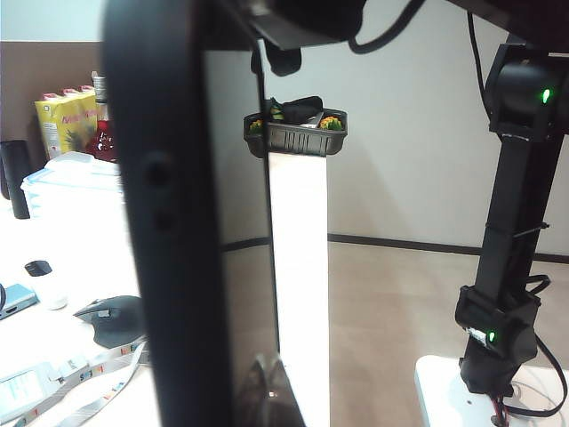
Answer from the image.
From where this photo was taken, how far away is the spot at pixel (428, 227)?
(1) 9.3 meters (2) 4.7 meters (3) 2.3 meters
(3)

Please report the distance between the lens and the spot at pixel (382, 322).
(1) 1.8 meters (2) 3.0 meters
(1)

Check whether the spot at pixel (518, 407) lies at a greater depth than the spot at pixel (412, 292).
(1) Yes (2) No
(2)

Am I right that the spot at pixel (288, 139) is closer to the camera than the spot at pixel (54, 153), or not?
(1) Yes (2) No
(2)

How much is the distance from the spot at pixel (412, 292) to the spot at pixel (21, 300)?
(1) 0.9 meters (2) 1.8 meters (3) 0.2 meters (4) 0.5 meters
(2)

